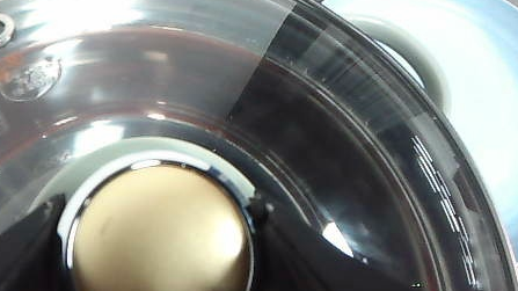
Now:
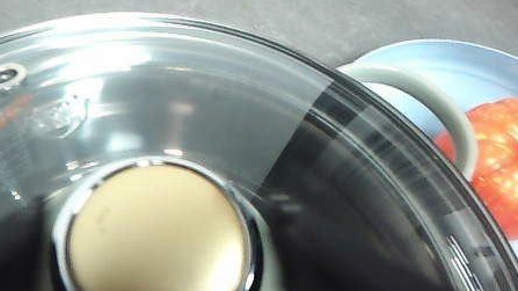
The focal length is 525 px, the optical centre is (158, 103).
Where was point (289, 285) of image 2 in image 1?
on the gripper
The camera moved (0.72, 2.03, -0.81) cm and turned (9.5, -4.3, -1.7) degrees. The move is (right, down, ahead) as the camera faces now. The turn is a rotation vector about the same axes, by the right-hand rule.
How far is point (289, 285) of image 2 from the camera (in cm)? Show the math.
In image 1: it moves with the camera, so can't triangulate
Depth ≈ 11.9 cm
